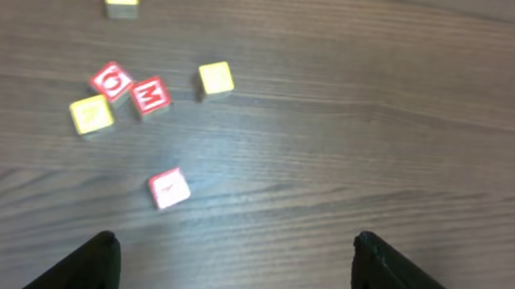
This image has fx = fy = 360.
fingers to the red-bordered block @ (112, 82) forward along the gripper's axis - 242mm
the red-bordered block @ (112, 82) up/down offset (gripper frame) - down by 36mm
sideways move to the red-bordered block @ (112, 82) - left by 110mm
